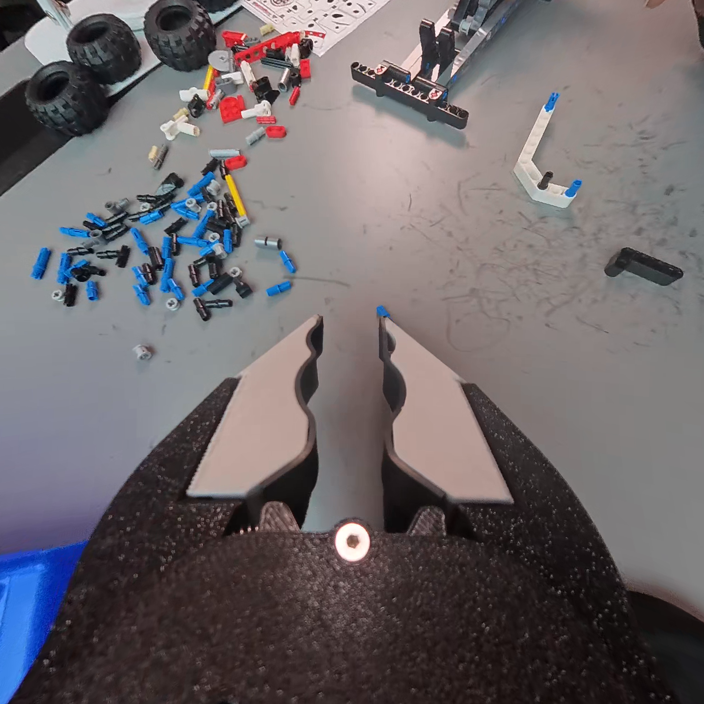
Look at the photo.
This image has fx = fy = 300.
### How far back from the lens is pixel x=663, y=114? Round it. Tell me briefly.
About 20 centimetres.

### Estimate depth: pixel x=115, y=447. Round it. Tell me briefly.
Roughly 17 centimetres from the viewpoint.

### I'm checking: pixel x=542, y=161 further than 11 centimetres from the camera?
yes

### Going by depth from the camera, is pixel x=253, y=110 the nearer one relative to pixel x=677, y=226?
no

